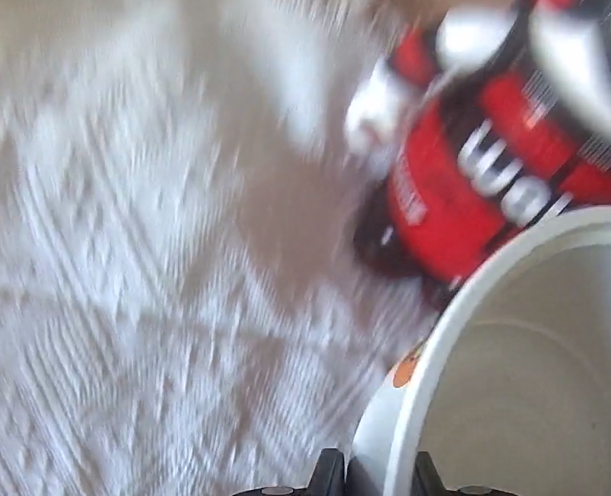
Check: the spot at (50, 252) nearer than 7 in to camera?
no
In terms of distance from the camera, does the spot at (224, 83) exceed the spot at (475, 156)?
yes
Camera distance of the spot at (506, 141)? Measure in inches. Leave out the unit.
7.6
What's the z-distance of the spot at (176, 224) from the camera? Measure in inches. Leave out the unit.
10.0
